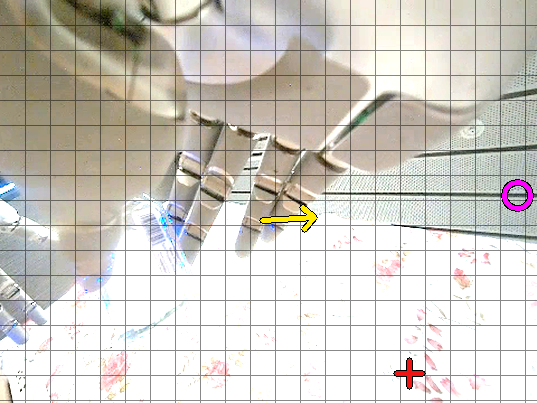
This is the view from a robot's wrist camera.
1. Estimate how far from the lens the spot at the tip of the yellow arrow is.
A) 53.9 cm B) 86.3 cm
B) 86.3 cm
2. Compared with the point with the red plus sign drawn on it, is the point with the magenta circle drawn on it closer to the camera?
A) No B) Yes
A) No
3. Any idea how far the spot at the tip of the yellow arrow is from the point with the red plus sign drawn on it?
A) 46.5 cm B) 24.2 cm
A) 46.5 cm
